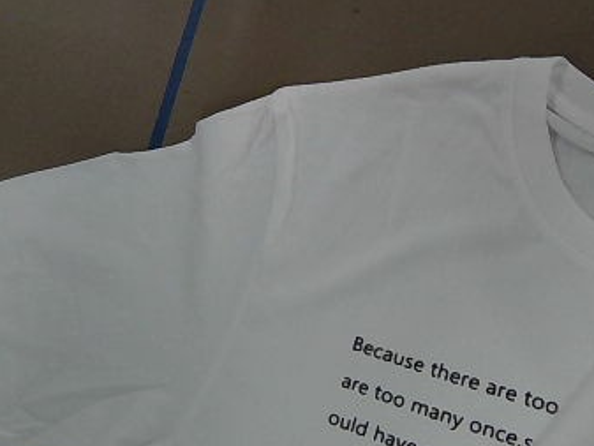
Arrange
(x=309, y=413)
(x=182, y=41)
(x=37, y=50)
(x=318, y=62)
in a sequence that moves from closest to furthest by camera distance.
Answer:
(x=309, y=413) → (x=318, y=62) → (x=182, y=41) → (x=37, y=50)

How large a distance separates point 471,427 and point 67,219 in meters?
0.317

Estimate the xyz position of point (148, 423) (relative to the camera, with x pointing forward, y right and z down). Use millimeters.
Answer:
(535, -94, 129)

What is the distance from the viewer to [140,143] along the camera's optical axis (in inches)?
22.89

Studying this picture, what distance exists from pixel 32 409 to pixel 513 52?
1.301ft

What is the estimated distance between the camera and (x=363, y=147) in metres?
0.511

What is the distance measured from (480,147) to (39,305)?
12.78 inches

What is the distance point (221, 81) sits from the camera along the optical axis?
0.564 metres

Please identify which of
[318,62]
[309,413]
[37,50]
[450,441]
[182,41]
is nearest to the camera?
[450,441]

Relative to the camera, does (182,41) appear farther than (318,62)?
Yes

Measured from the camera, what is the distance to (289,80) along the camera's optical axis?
1.782 feet

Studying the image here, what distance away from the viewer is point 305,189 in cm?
52.1

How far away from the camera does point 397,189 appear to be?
0.497 metres

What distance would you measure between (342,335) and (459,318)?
0.072 metres

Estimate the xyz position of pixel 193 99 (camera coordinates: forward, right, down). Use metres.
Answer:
(0.571, -0.072, -0.086)

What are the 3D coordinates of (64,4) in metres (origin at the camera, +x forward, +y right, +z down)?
(0.632, -0.176, -0.166)

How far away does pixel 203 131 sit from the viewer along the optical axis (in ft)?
1.824

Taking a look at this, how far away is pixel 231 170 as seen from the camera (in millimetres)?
545

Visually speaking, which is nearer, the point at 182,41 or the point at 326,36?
the point at 326,36

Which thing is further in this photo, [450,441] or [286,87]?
[286,87]

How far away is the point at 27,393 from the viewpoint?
57.7cm

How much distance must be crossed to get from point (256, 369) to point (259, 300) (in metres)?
0.043

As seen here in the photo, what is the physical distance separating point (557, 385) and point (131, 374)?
0.898ft
